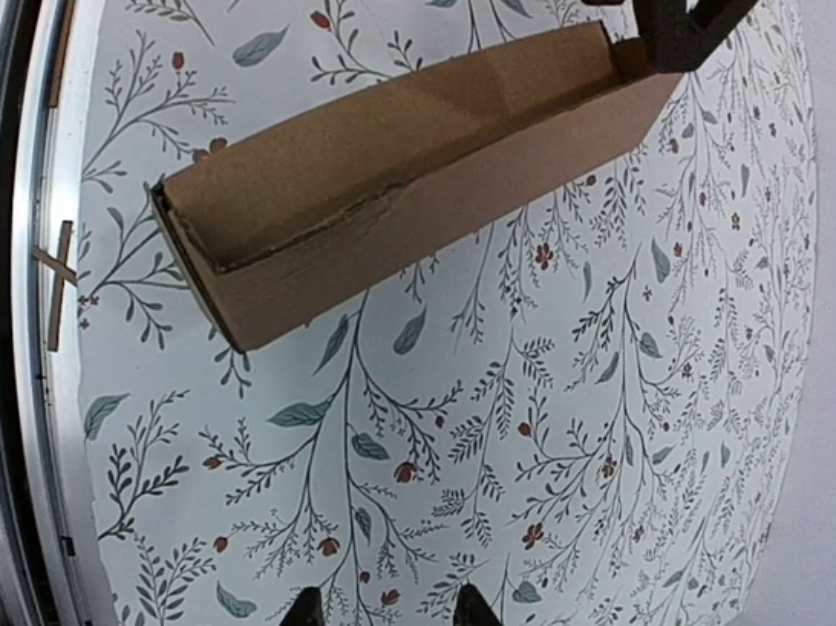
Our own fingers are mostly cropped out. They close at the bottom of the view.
the box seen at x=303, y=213 side relative to gripper (left/right) = left
approach-axis distance from fingertips to the box (metres) = 0.075
